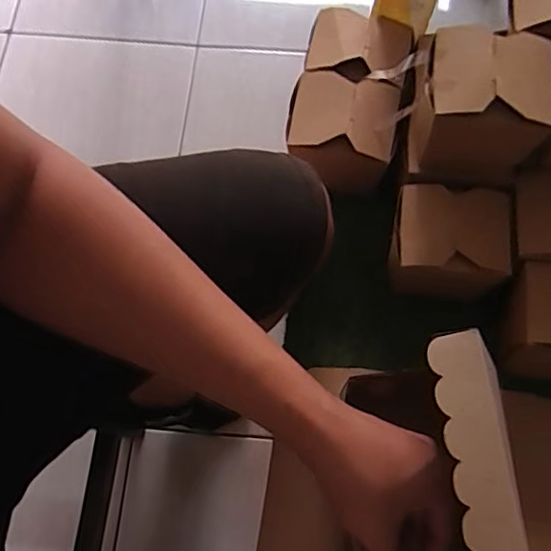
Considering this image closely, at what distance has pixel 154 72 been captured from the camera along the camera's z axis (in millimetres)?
1310

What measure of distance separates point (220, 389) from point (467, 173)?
0.32 meters

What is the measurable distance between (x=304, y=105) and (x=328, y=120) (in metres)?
0.03

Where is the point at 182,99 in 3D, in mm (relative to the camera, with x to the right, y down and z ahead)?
(-201, -374, 1300)

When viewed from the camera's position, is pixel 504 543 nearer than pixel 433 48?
Yes

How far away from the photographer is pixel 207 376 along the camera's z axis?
354mm

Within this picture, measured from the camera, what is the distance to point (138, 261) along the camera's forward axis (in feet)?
1.14

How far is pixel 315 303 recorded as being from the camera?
0.56 m

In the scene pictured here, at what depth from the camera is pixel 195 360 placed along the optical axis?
0.35m

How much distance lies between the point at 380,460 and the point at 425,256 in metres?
0.21

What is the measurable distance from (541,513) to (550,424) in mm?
82

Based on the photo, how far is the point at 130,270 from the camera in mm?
345

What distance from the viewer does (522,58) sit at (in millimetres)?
475

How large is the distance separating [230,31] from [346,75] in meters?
0.83

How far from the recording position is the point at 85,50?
52.55 inches

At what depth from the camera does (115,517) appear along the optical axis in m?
0.91

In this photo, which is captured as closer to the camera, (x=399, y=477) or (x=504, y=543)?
(x=504, y=543)

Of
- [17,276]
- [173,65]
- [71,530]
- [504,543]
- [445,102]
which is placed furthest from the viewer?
[173,65]

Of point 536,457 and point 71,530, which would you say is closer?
point 536,457

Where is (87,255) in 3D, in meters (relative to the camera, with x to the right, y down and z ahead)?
(-0.111, -0.011, 0.342)

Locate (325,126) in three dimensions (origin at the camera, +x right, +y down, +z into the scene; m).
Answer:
(0.046, -0.135, 0.549)

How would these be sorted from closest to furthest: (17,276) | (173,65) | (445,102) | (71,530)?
(17,276)
(445,102)
(71,530)
(173,65)

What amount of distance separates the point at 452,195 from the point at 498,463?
27.4 cm
